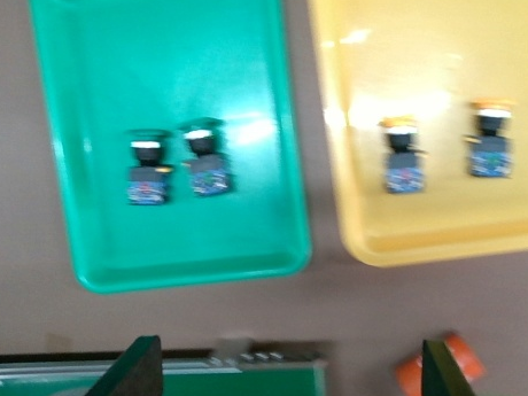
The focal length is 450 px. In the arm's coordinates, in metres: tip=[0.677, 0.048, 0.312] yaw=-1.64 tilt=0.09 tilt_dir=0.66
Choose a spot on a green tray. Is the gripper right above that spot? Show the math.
Green tray: at (163, 40)
Spot straight below the gripper: (329, 229)
Offset right in the image ≈ -0.172 m
Offset up in the image ≈ 0.203 m
Image right, in the arm's axes = (cos(yaw), sin(yaw)) = (cos(-1.64), sin(-1.64)) = (-0.069, -0.998)
Image up, in the arm's axes = (-sin(yaw), cos(yaw)) = (0.998, -0.069)
Move = offset right · image right + offset up · image up = -0.172 · (-0.069, -0.998) + 0.203 · (0.998, -0.069) = (0.214, 0.158) m
New position = tip + move = (0.677, 0.048) + (0.214, 0.158) = (0.891, 0.206) m
Distance to move = √(0.214² + 0.158²) = 0.266 m
Lined up (within 0.02 m)? 0.266 ≥ 0.02, so no
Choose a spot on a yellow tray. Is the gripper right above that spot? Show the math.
Yellow tray: at (443, 9)
Spot straight below the gripper: (329, 229)
Offset right in the image ≈ 0.120 m
Offset up in the image ≈ 0.225 m
Image right, in the arm's axes = (cos(yaw), sin(yaw)) = (cos(-1.64), sin(-1.64)) = (-0.069, -0.998)
Image up, in the arm's axes = (-sin(yaw), cos(yaw)) = (0.998, -0.069)
Move = offset right · image right + offset up · image up = 0.120 · (-0.069, -0.998) + 0.225 · (0.998, -0.069) = (0.216, -0.135) m
New position = tip + move = (0.677, 0.048) + (0.216, -0.135) = (0.893, -0.087) m
Distance to move = √(0.216² + (-0.135)²) = 0.255 m
Lined up (within 0.02 m)? 0.255 ≥ 0.02, so no
